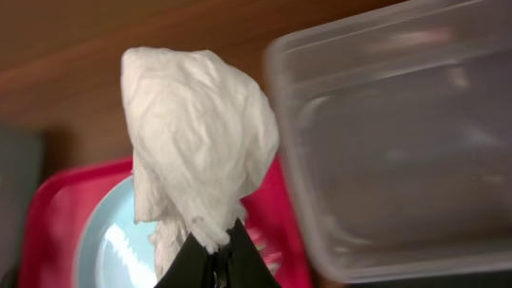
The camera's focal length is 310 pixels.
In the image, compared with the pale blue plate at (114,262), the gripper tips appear higher.
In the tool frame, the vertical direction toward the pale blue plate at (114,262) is down.
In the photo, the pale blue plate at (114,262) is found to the left of the gripper.
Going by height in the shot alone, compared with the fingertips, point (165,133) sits higher.
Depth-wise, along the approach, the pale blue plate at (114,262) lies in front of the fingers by 15cm.
